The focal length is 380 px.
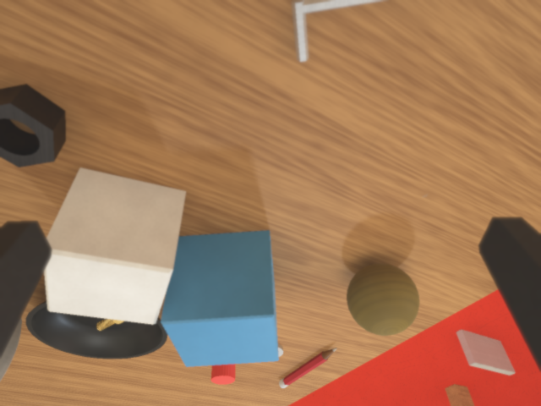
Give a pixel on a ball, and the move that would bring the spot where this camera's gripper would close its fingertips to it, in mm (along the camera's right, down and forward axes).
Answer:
[383, 299], offset (60, 43, 105)

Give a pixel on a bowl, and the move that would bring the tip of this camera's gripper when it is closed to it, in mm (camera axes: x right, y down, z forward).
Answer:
[92,340], offset (-123, 88, 171)

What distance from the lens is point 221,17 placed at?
12.3 centimetres

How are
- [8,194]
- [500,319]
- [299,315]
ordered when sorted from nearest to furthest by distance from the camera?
[8,194]
[299,315]
[500,319]

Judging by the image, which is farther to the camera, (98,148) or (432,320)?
(432,320)

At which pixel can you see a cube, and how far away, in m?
[222, 299], 0.172 m

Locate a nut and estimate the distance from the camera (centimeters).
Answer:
(38,119), 13.3 centimeters

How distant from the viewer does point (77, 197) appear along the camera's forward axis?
0.501 feet

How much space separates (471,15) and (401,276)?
129 millimetres

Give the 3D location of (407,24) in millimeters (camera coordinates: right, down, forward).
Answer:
(46, -60, 127)

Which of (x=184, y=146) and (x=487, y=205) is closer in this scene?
(x=184, y=146)

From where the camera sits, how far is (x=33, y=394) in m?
0.359

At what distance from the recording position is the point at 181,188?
0.176 meters

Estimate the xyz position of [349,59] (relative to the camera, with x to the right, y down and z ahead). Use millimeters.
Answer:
(28, -51, 135)

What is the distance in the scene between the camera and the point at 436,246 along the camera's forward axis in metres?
0.217

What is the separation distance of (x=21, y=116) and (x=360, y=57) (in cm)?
12.0

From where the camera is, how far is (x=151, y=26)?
124mm

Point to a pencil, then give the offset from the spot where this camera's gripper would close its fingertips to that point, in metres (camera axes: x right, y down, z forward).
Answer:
[306,368], offset (0.032, 0.134, 0.231)

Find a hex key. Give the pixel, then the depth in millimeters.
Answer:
(313, 7), 119 millimeters

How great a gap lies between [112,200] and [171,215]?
2.5 centimetres

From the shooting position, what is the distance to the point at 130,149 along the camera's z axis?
0.159 m

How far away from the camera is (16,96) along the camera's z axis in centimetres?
13.0
